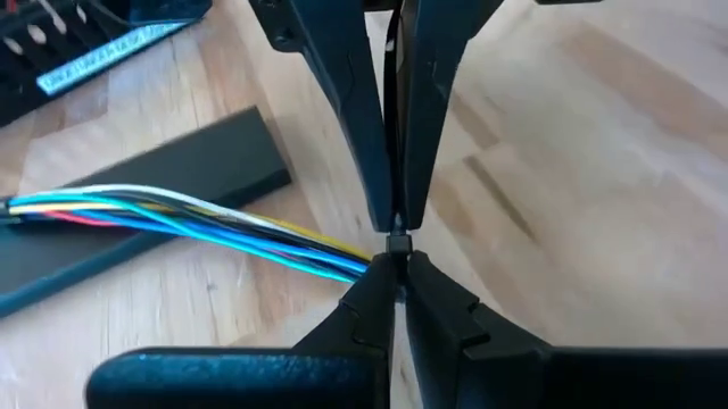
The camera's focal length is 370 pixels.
Prompt: What's the depth of the spot at pixel (361, 199) in this frame in cm?
Response: Roughly 14.9 cm.

Prompt: What's the depth of the spot at pixel (338, 263) in this frame in cm?
Response: Roughly 12.1 cm.

Prompt: What's the depth of the spot at pixel (455, 130) in this frame in cm?
Response: Roughly 16.3 cm.

